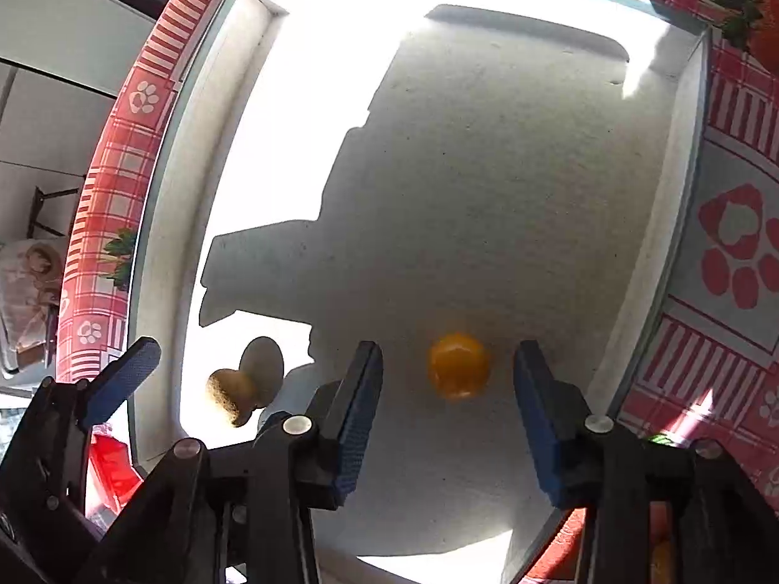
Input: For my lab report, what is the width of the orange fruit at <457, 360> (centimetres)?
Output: 2.0 centimeters
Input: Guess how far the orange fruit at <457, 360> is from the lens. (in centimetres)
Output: 12.1 centimeters
